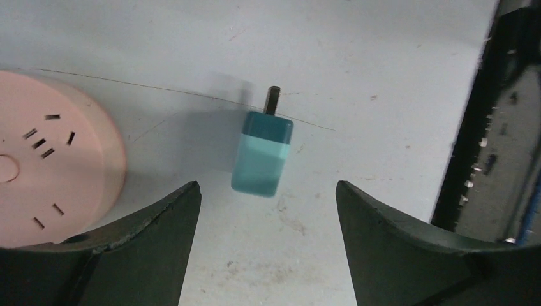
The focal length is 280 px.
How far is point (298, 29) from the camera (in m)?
0.18
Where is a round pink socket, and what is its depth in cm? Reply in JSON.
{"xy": [51, 166], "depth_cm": 14.4}
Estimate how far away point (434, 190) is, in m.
0.21
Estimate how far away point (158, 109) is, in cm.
17.4
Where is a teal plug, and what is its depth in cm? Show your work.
Location: (261, 156)
Opposite edges: (240, 135), (289, 145)
Span in pixels = sqrt((289 - 240)**2 + (145 - 135)**2) = 50 px
Physical span ~ 2.6 cm
Depth = focal length * physical span / span in pixels = 280 * 2.6 / 50 = 14.6 cm
